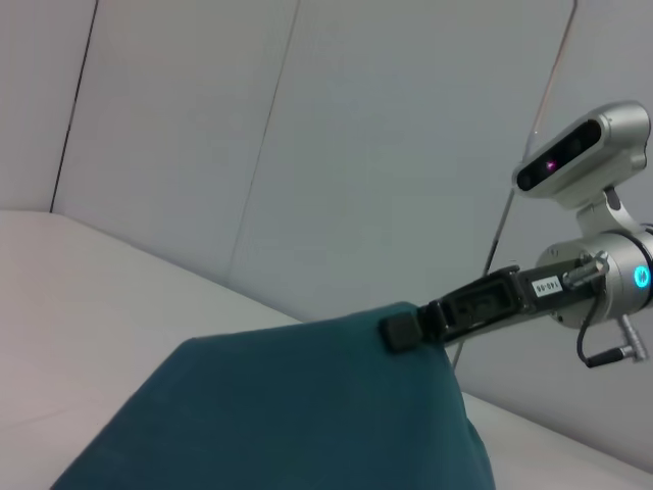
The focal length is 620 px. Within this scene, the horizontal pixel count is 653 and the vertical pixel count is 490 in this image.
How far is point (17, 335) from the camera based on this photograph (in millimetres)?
592

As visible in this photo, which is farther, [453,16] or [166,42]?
[166,42]

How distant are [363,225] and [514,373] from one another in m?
0.279

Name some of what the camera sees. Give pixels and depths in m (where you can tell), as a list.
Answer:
- white table (71, 307): 0.702 m
- blue shirt (297, 409)

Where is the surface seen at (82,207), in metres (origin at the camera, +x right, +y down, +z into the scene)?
(-0.422, -0.074, 1.113)

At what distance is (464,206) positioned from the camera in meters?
0.813

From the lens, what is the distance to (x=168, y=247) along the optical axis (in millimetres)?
1035

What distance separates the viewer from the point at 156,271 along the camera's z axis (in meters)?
0.954

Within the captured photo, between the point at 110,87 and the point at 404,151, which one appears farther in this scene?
the point at 110,87

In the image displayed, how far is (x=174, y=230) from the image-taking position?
1.029 m

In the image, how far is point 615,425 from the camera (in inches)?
29.25

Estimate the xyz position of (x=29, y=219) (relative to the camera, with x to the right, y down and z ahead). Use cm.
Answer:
(-47.5, -4.8, 102.8)

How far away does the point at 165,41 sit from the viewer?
102.7 cm

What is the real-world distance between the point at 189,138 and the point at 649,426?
0.763 m

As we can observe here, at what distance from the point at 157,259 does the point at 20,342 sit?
45.3 cm

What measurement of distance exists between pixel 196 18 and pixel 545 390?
75.6cm

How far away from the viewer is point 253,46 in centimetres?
95.5

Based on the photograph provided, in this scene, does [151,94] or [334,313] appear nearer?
[334,313]
